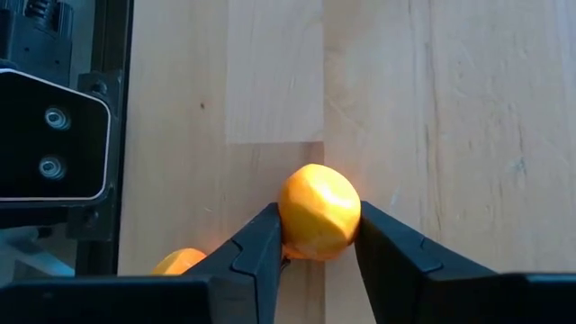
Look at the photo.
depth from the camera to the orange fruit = 88 mm
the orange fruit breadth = 26 mm
